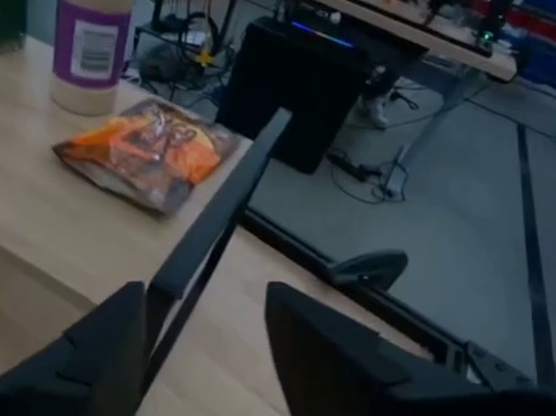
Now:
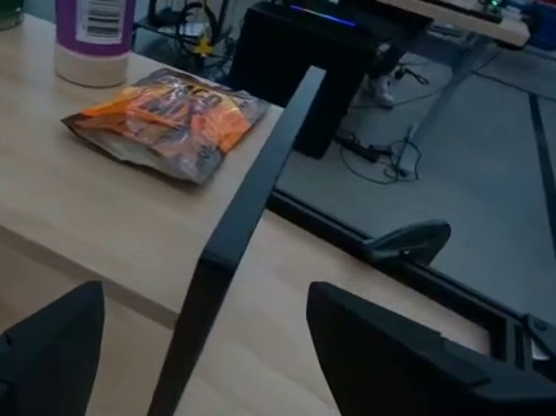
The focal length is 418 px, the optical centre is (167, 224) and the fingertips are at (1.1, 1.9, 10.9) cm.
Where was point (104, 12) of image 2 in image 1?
[96, 51]
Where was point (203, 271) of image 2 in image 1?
[152, 294]
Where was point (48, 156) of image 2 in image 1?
[37, 180]
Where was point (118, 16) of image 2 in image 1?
[109, 54]
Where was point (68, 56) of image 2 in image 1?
[62, 86]
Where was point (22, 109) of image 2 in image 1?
[18, 133]
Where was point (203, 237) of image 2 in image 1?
[159, 262]
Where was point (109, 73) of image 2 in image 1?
[98, 103]
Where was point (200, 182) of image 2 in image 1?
[167, 211]
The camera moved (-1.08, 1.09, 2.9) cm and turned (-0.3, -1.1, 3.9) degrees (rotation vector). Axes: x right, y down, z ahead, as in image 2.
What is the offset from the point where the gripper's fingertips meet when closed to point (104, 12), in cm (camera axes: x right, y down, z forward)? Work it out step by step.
In image 1: (96, 51)
Lens distortion: small
Corrected for the turn = (96, 51) rotated by (0.3, 1.1, -3.9) degrees = (92, 54)
Disparity in y = 54 - 12 = 42 px
Pixels from centre = 54 - 224 = -170 px
Depth = (focal length × move down - pixels from centre × move ahead) / disparity = (418 × 1.09 - (-170) × 2.9) / 42 = (455.62 - (-493)) / 42 = 948.62 / 42 = 22.6 cm
Right of the camera = (x - centre x) × depth / focal length = (104 - 167) × 22.6 / 418 = -3.4 cm
Down from the camera = (y - centre y) × depth / focal length = (12 - 224) × 22.6 / 418 = -11.5 cm
From the fingertips = (right, down, depth) - fingertips = (-3.4, -11.5, 22.6) - (1.1, 1.9, 10.9) = (-4.5, -13.4, 11.7) cm
Is that point where the fingertips would close? no
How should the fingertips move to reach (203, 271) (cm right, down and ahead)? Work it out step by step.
In image 1: (152, 294)
Lens distortion: small
Corrected for the turn = (152, 294) rotated by (0.3, 1.1, -3.9) degrees = (165, 292)
Disparity in x = 165 - 203 = -38 px
Pixels from centre = 165 - 167 = -2 px
Depth = (focal length × move right - pixels from centre × move ahead) / disparity = (418 × (-1.08) - (-2) × 2.9) / (-38) = (-451.44 - (-5.8)) / (-38) = -445.64 / (-38) = 11.7 cm
Right of the camera = (x - centre x) × depth / focal length = (203 - 167) × 11.7 / 418 = 1.0 cm
Down from the camera = (y - centre y) × depth / focal length = (271 - 224) × 11.7 / 418 = 1.3 cm
From the fingertips = (right, down, depth) - fingertips = (1.0, 1.3, 11.7) - (1.1, 1.9, 10.9) = (-0.1, -0.6, 0.8) cm
Is that point where the fingertips would close? maybe
